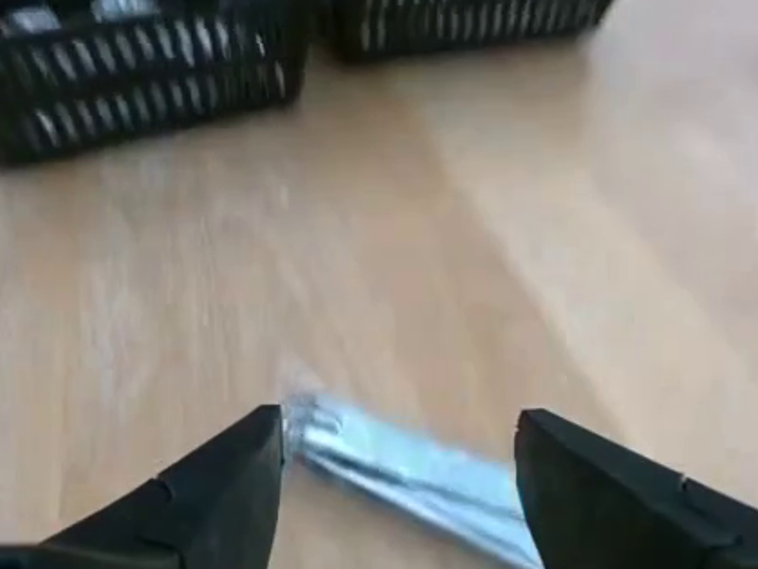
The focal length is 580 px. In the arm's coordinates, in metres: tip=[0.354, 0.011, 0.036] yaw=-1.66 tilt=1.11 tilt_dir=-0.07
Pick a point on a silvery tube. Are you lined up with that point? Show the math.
Silvery tube: at (419, 483)
Going straight down, the gripper lands at: (390, 509)
Error right in the picture ~ 0.008 m
Error up in the picture ~ 0.006 m
Picture right, in the arm's axes = (cos(yaw), sin(yaw)) = (cos(-1.66), sin(-1.66)) = (-0.089, -0.996)
Picture up, in the arm's axes = (-sin(yaw), cos(yaw)) = (0.996, -0.089)
Move = error right * picture right + error up * picture up = 0.008 * (-0.089, -0.996) + 0.006 * (0.996, -0.089) = (0.005, -0.009) m
Target = tip + move = (0.354, 0.011) + (0.005, -0.009) = (0.359, 0.002) m
Distance to move = sqrt(0.005**2 + (-0.009)**2) = 0.010 m
Lined up (within 0.02 m)? 0.010 < 0.02, so yes
